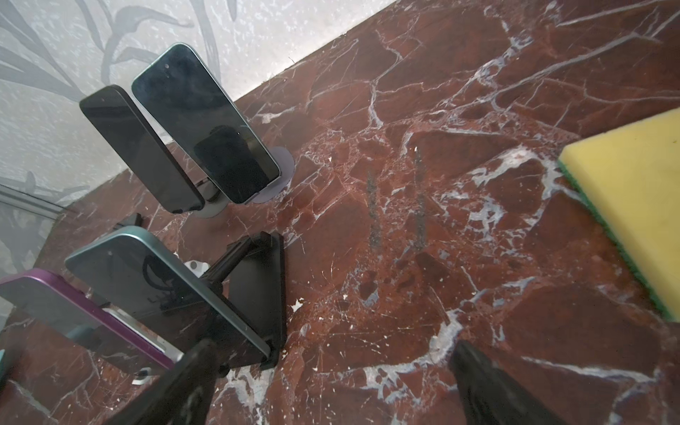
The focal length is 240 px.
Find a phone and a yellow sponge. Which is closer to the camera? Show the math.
Phone: pixel (178, 90), depth ~ 22.8 cm
Yellow sponge: pixel (610, 174), depth ~ 15.9 cm
Comparison: 15.9 < 22.8
Answer: yellow sponge
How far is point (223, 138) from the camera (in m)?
0.253
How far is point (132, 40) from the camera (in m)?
0.410
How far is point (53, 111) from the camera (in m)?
0.483
